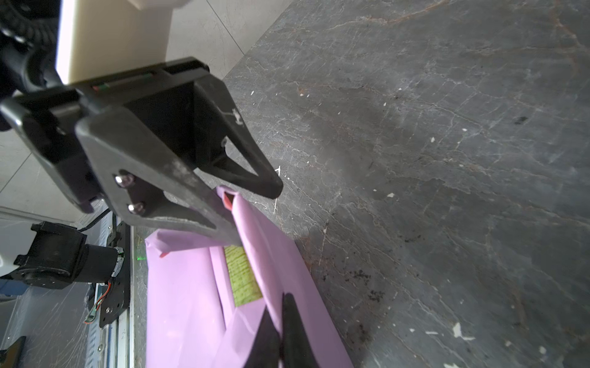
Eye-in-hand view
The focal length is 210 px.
Quick one: depth of the point at [110, 97]? Reply in plain English. The distance between the lens and the point at [110, 97] is 99 millimeters.
Estimate the distance that separates the point at [303, 85] and the point at [417, 335]. Reply in plain English. distance from the point at [303, 85] to the point at [417, 335] is roughly 338 millimeters
How far from the camera would you say the point at [125, 152] is? Reply in plain English. Looking through the camera, the point at [125, 152] is about 90 millimeters away.
For my depth test, please say which of the point at [201, 222] and the point at [511, 259] is the farther object. Reply in plain English. Depth comparison of the point at [201, 222] and the point at [511, 259]: the farther is the point at [511, 259].
Tell me which of the point at [417, 335] and the point at [303, 85] sits nearer to the lens. Reply in plain English. Of the two, the point at [417, 335] and the point at [303, 85], the one nearest the camera is the point at [417, 335].
For this image, determine the depth of the point at [358, 53]. Reply in plain English. The point at [358, 53] is at a depth of 316 millimeters.
Next, the distance between the point at [201, 222] and the point at [511, 259]. Reply in plain English. From the point at [201, 222] to the point at [511, 259] it is 223 millimeters.
